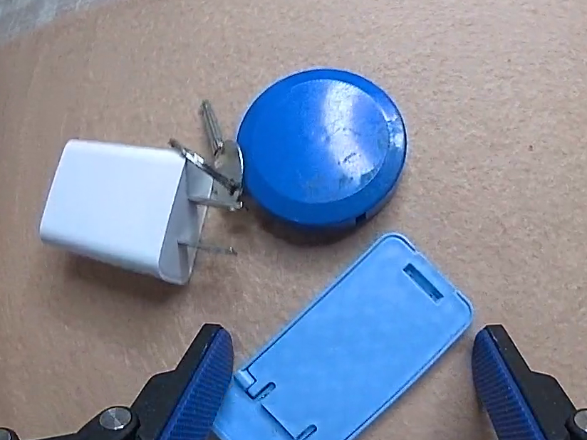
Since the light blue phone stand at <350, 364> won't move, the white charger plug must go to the right in the image to meet it.
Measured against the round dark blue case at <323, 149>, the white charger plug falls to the left in the image.
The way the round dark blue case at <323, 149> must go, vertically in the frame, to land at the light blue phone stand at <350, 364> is down.
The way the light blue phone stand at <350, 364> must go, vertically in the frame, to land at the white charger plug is up.
